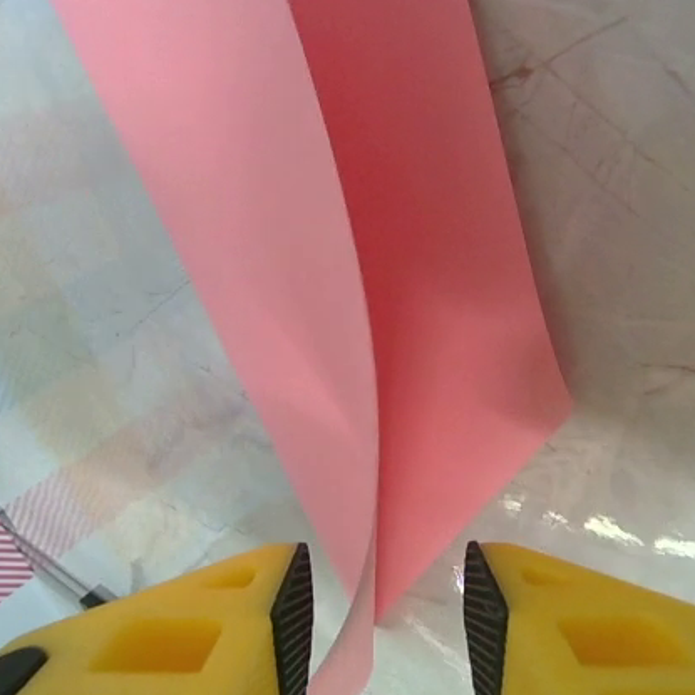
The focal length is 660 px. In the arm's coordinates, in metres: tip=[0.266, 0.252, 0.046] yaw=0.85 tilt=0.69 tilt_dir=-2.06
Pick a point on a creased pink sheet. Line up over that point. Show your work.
Creased pink sheet: at (285, 69)
Spot straight below the gripper: (515, 431)
Gap right in the image ≈ -0.047 m
Gap up in the image ≈ 0.056 m
Image right, in the arm's axes = (cos(yaw), sin(yaw)) = (cos(0.85), sin(0.85)) = (0.660, 0.751)
Image up, in the arm's axes = (-sin(yaw), cos(yaw)) = (-0.751, 0.660)
Move = gap right × image right + gap up × image up = -0.047 × (0.660, 0.751) + 0.056 × (-0.751, 0.660) = (-0.073, 0.002) m
Goal = tip + move = (0.266, 0.252) + (-0.073, 0.002) = (0.193, 0.254) m
Length of the move = √((-0.073)² + 0.002²) = 0.073 m
Already lined up (within 0.02 m)? 0.073 ≥ 0.02, so no
